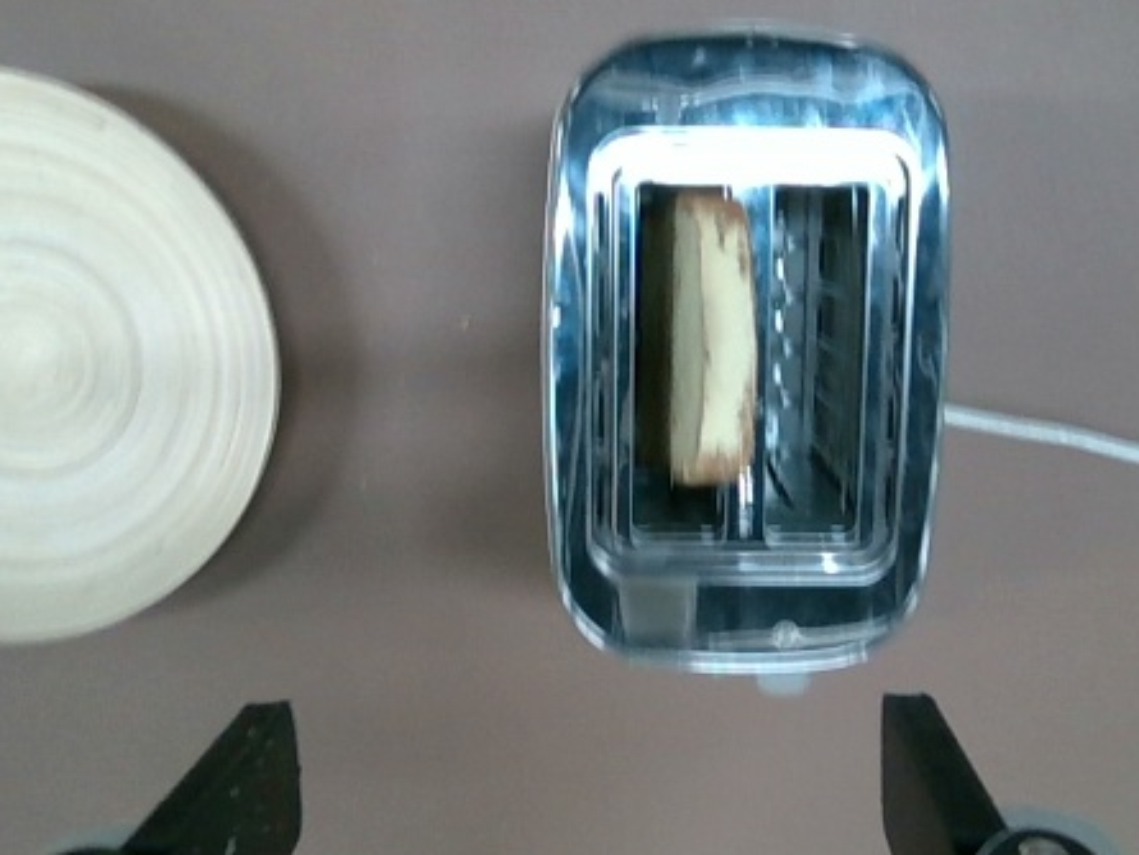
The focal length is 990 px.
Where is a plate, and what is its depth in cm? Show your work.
Pixel: (55, 362)
Endpoints: (55, 83), (55, 636)
Span in the image = 636 − 83 = 553 px
True span ≈ 29.5 cm
Depth = focal length × true span / span in the image = 990 × 29.5 / 553 = 52.8 cm
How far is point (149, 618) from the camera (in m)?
0.575
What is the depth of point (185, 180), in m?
0.502
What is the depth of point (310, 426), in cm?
56.2
